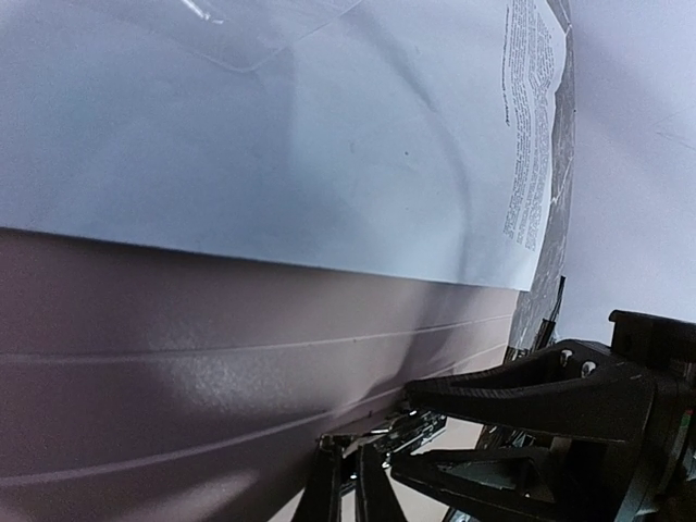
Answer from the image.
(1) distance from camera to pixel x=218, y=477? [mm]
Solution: 65 mm
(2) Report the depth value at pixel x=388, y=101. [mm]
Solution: 80 mm
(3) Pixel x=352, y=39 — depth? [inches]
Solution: 3 in
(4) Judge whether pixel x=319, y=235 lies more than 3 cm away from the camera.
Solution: Yes
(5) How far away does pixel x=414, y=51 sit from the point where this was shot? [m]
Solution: 0.08 m
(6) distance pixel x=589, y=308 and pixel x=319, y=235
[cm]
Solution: 69 cm
